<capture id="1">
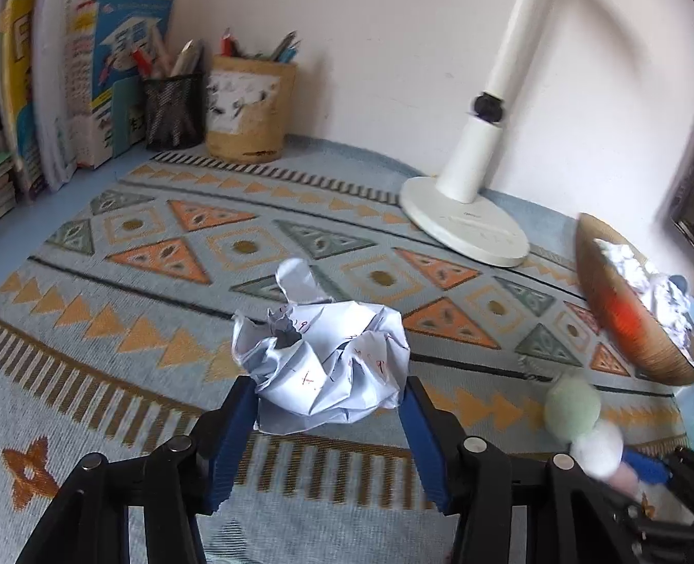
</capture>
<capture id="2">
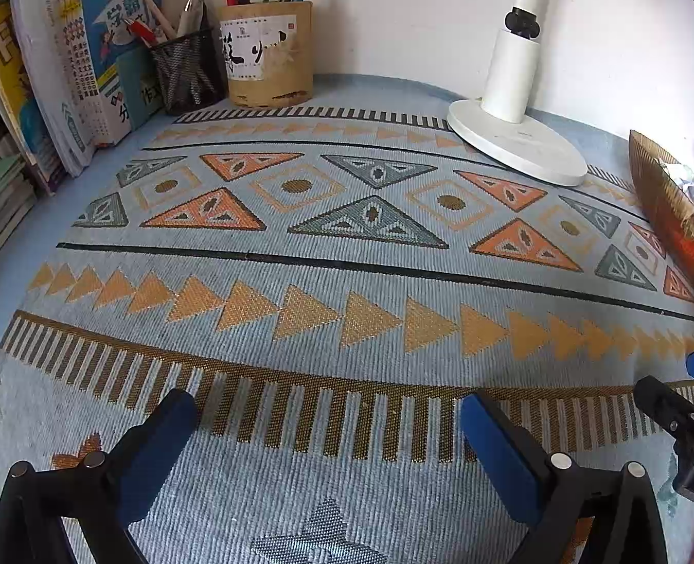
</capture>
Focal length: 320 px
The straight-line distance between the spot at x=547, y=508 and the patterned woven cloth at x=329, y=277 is 0.13 metres.
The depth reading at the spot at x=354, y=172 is 0.21 metres.
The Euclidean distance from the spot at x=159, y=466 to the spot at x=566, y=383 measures 0.17 metres.
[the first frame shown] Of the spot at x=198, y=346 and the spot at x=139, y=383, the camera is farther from the spot at x=198, y=346.
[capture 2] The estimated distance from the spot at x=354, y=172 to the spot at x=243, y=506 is 0.20 metres.
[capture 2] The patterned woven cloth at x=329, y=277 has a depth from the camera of 0.15 metres.
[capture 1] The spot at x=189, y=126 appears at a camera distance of 0.33 metres.
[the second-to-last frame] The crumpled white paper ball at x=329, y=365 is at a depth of 0.10 metres.
